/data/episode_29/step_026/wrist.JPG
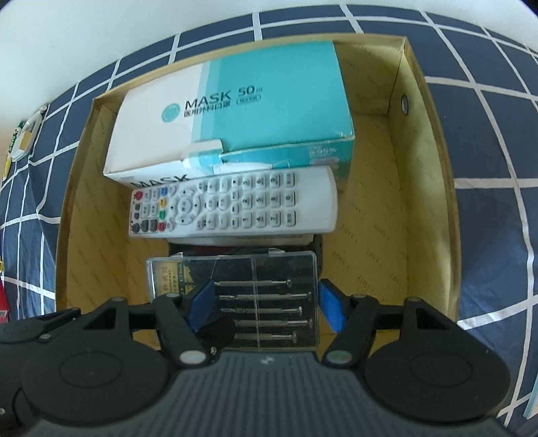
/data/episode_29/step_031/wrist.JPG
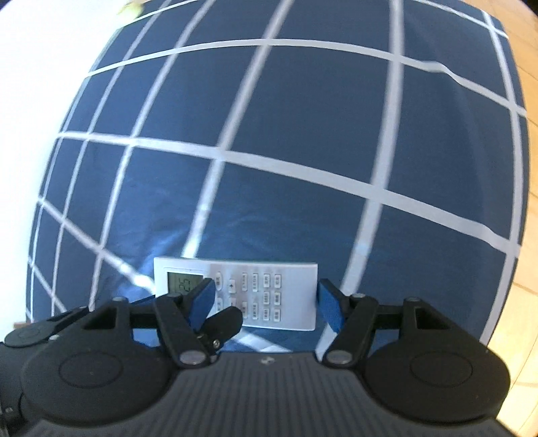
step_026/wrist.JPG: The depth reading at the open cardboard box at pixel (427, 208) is 15.5 cm.
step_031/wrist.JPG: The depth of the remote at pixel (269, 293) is 13.4 cm.
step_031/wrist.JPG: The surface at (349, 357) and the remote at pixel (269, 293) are 8.1 cm apart.
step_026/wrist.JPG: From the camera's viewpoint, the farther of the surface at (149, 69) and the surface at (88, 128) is the surface at (149, 69).
